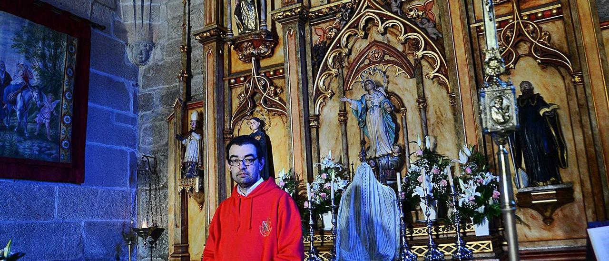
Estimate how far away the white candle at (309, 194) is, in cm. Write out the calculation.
Edges: (307, 182), (309, 206)
Actual span ≈ 24.0 cm
Apparent span = √((309 − 307)² + (206 − 182)²) = 24 px
Focal length ≈ 530 px
Distance = focal length × actual span / apparent span = 530 × 24.0 / 24 = 530.0 cm
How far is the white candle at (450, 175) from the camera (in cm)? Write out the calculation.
Edges: (448, 164), (451, 186)
Actual span ≈ 20.0 cm
Apparent span = √((451 − 448)² + (186 − 164)²) = 22 px
Distance = focal length × actual span / apparent span = 530 × 20.0 / 22 = 481.8 cm
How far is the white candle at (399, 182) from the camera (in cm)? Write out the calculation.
Edges: (398, 172), (399, 192)
Actual span ≈ 19.2 cm
Apparent span = √((399 − 398)² + (192 − 172)²) = 20 px
Distance = focal length × actual span / apparent span = 530 × 19.2 / 20 = 508.8 cm
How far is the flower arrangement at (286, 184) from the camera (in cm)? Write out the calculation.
Edges: (291, 169), (291, 196)
Actual span ≈ 30.8 cm
Apparent span = 196 − 169 = 27 px
Distance = focal length × actual span / apparent span = 530 × 30.8 / 27 = 604.6 cm
